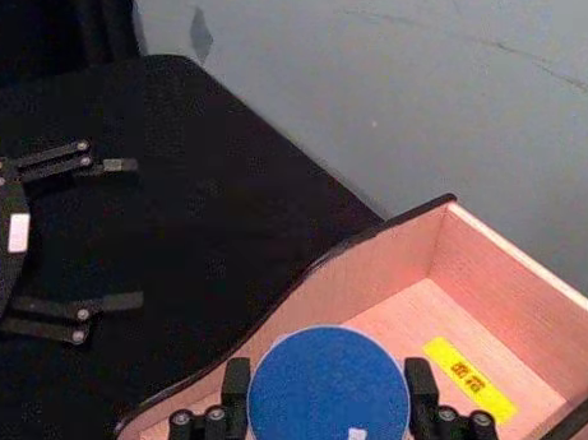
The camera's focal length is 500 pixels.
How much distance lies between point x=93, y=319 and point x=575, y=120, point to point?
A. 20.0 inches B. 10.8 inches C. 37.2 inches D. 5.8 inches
B.
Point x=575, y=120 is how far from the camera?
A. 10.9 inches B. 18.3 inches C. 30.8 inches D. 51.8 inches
A.
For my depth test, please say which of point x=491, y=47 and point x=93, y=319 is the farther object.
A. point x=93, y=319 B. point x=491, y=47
B.
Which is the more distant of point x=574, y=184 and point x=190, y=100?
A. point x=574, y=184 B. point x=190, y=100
B.
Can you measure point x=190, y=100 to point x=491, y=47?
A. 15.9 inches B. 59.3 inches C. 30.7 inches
A.
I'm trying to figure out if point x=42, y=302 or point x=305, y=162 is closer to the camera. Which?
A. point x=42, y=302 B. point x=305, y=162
A.
